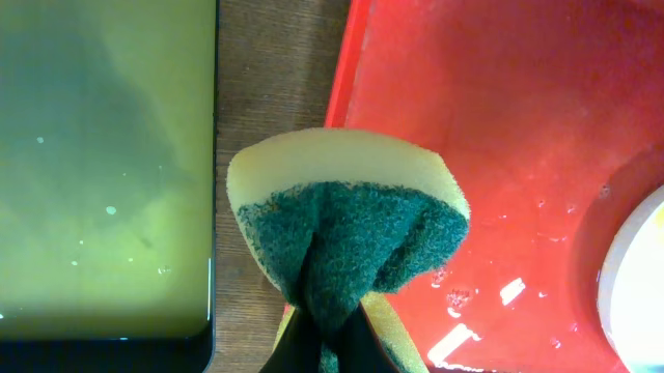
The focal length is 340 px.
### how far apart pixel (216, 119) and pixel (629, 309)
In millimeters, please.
333 millimeters.

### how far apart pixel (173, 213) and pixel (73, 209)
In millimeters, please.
55 millimeters.

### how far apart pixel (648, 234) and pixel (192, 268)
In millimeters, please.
325 millimeters.

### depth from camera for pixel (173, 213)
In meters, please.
0.199 meters.

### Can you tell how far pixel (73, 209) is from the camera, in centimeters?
19.1 centimeters.

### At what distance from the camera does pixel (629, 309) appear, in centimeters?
25.9 centimeters.

